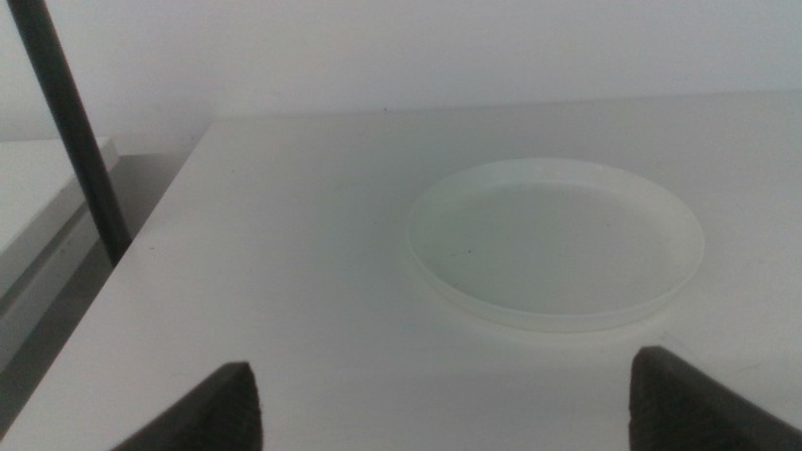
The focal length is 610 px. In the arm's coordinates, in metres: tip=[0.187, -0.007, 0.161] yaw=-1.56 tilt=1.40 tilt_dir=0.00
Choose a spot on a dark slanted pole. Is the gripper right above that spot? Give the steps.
Dark slanted pole: at (74, 128)
Going straight down, the gripper lands: below the image
Error right in the image ~ -0.237 m
Error up in the image ~ 0.306 m
Image right, in the arm's axes = (cos(yaw), sin(yaw)) = (cos(-1.56), sin(-1.56)) = (0.011, -1.000)
Image up, in the arm's axes = (-sin(yaw), cos(yaw)) = (1.000, 0.011)
Move = error right * image right + error up * image up = -0.237 * (0.011, -1.000) + 0.306 * (1.000, 0.011) = (0.303, 0.240) m
Target = tip + move = (0.187, -0.007) + (0.303, 0.240) = (0.490, 0.233) m
Distance to move = sqrt(0.303**2 + 0.240**2) = 0.387 m
Lined up (within 0.02 m)? 0.387 >= 0.02, so no
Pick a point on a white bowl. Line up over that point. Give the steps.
White bowl: at (557, 243)
Going straight down, the gripper lands: below the image
Error right in the image ~ 0.082 m
Error up in the image ~ 0.259 m
Image right, in the arm's axes = (cos(yaw), sin(yaw)) = (cos(-1.56), sin(-1.56)) = (0.011, -1.000)
Image up, in the arm's axes = (-sin(yaw), cos(yaw)) = (1.000, 0.011)
Move = error right * image right + error up * image up = 0.082 * (0.011, -1.000) + 0.259 * (1.000, 0.011) = (0.260, -0.079) m
Target = tip + move = (0.187, -0.007) + (0.260, -0.079) = (0.447, -0.086) m
Distance to move = sqrt(0.260**2 + (-0.079)**2) = 0.272 m
Lined up to begin with (within 0.02 m)? 0.272 >= 0.02, so no
